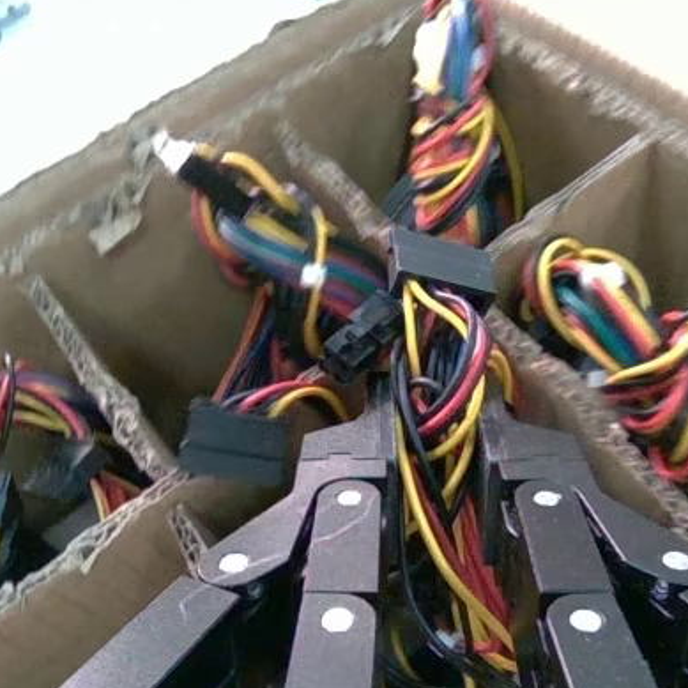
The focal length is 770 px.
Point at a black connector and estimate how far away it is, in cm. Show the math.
Position in the image: (236, 446)
Endpoints: (230, 478), (246, 415)
Span in the image = √((246 - 230)² + (478 - 415)²) = 65 px
Real span ≈ 1.5 cm
Distance from the camera = focal length × real span / span in the image = 770 × 1.5 / 65 = 17.8 cm
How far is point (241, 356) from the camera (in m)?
0.28
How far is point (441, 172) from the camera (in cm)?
19.9
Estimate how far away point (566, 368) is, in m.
0.18
